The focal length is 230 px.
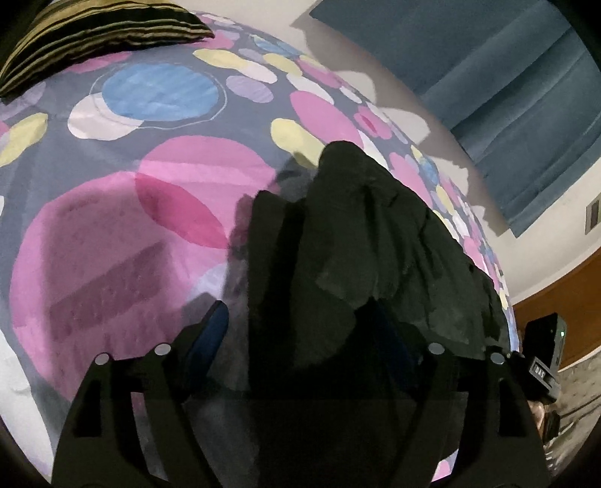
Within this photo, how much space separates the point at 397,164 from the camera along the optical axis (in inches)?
18.46

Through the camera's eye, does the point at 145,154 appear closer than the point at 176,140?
Yes

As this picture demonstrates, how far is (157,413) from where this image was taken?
4.1 cm

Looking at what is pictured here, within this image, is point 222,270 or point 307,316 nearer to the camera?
point 307,316

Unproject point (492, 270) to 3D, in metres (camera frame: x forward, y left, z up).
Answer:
(0.670, -0.755, -0.101)

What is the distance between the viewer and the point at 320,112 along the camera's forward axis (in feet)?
1.170

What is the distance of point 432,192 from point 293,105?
439 mm

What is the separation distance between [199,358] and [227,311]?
0.037 meters

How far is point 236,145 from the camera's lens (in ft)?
0.638

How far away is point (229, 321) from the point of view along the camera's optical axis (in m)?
0.118

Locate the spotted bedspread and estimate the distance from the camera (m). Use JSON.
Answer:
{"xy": [158, 210], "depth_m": 0.122}

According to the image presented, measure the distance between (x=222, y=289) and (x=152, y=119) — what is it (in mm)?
165

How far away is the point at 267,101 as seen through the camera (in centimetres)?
27.5

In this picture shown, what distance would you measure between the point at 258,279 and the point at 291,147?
0.175 meters

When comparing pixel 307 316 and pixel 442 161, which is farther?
pixel 442 161

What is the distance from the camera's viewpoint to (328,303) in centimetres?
11.1

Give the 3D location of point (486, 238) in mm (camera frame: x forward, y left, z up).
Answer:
(871, -924, 28)

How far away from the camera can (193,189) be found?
14.4 cm
